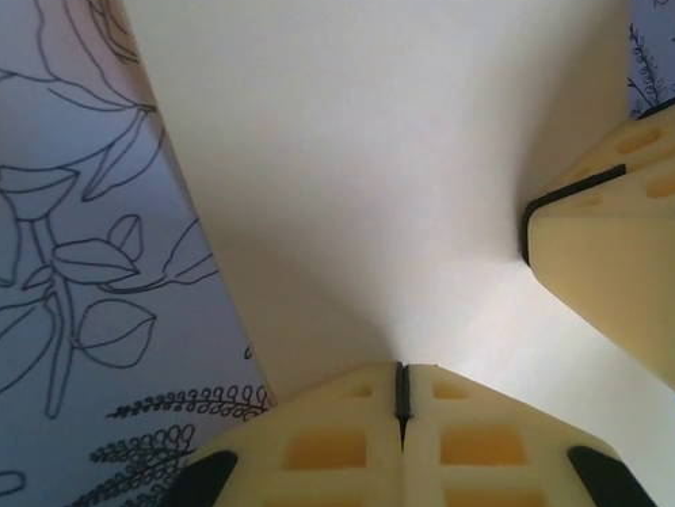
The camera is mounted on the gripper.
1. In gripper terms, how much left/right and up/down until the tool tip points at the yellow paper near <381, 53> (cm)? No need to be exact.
left 0 cm; up 6 cm
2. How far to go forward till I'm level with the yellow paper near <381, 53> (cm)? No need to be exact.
about 2 cm
